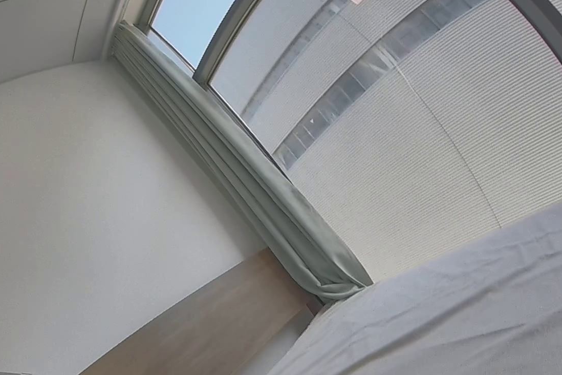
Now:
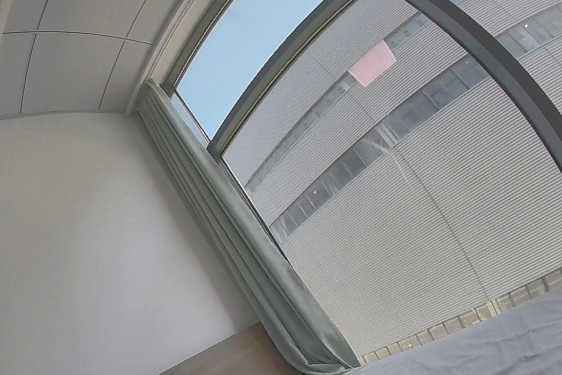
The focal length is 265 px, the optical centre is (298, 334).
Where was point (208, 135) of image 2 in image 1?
[192, 65]
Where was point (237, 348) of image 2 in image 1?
[247, 275]
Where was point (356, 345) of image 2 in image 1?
[368, 265]
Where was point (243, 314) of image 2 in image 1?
[250, 241]
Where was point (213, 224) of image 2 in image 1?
[209, 153]
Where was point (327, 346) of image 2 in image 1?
[338, 265]
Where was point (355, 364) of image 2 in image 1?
[368, 283]
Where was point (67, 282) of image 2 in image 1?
[67, 231]
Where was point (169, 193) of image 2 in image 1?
[159, 130]
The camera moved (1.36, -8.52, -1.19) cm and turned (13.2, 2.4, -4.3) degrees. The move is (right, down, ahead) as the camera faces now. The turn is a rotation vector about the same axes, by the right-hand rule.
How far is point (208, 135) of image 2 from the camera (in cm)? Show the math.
Same point in image 1: (192, 65)
Lens distortion: too large to triangulate
Depth ≈ 152.9 cm
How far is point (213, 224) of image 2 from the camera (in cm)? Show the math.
Same point in image 1: (209, 153)
Lens distortion: too large to triangulate
Depth ≈ 144.2 cm
